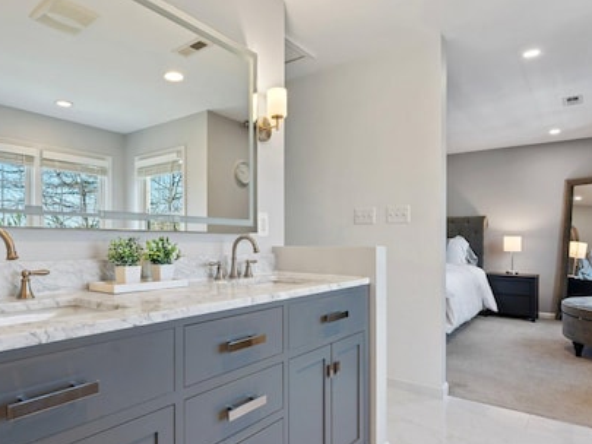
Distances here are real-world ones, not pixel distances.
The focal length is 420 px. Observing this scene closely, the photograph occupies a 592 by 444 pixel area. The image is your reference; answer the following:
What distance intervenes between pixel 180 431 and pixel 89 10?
4.71ft

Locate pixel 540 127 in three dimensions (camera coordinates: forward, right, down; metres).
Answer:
(5.66, 2.92, -1.14)

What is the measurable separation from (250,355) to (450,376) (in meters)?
2.69

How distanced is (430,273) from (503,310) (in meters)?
3.57

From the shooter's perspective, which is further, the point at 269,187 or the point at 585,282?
the point at 585,282

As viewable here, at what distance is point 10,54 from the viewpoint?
1.22 m

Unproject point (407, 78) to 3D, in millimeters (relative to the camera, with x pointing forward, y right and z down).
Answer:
(3224, 777, -1037)

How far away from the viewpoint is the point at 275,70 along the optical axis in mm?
2484

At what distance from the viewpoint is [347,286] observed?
1.83 m

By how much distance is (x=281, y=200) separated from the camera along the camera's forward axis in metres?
2.46

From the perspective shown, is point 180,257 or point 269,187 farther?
point 269,187

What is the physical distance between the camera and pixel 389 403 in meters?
2.87

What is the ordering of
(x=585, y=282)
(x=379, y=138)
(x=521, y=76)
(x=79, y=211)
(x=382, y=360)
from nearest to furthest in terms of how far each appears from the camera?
(x=79, y=211) < (x=382, y=360) < (x=379, y=138) < (x=521, y=76) < (x=585, y=282)

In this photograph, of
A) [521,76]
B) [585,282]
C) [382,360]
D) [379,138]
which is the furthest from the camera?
[585,282]

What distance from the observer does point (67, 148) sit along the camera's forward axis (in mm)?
1371

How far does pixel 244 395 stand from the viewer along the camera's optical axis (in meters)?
1.25

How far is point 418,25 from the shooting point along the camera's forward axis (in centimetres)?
295

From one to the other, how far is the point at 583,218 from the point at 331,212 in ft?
14.1

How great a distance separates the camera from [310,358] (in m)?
1.58

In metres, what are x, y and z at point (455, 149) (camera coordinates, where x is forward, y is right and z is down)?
(6.82, 2.35, -1.08)

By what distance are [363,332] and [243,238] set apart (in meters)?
0.71

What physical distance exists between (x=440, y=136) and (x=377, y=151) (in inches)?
17.4
